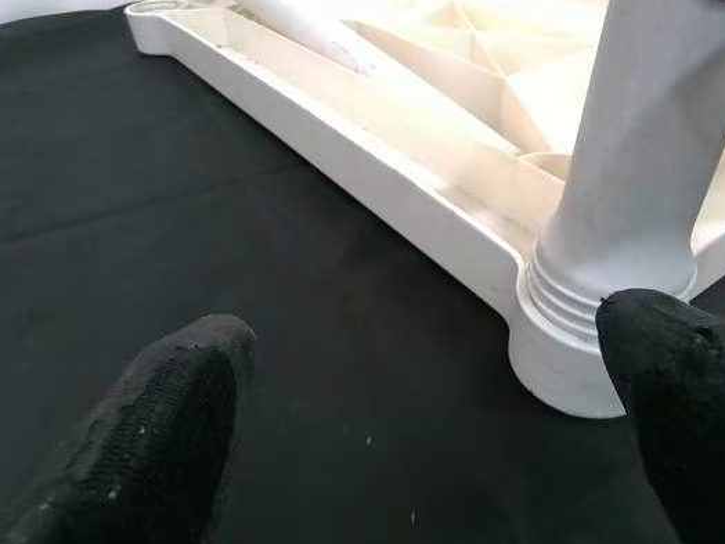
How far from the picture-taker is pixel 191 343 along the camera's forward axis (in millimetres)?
83

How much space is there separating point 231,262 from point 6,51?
14.48 inches

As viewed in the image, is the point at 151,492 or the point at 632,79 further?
the point at 632,79

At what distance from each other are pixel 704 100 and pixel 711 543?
8.6 centimetres

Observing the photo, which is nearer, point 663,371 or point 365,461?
point 663,371

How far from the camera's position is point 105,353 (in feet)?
0.663

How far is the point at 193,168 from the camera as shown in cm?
30.2

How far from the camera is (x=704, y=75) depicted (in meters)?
0.107

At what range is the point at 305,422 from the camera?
0.176m

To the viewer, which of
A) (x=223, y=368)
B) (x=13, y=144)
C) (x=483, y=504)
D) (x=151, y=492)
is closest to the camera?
(x=151, y=492)

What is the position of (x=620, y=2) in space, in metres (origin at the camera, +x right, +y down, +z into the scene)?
(0.053, -0.055, 0.110)

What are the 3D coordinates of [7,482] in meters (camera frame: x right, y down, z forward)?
(-0.102, 0.060, 0.167)

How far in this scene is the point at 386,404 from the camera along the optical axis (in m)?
0.179

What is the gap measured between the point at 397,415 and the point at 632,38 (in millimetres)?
122

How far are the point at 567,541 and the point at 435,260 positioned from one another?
114 millimetres

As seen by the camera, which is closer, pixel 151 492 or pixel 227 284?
pixel 151 492

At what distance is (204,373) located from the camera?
3.13 inches

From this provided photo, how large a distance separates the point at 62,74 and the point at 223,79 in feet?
0.507

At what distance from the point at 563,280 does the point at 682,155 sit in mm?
42

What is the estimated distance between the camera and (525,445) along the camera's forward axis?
16.5cm

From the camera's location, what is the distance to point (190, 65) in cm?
39.9

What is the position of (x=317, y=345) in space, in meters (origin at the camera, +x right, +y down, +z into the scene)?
(-0.016, 0.026, 0.200)

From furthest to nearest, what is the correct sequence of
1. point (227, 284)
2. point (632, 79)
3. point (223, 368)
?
1. point (227, 284)
2. point (632, 79)
3. point (223, 368)
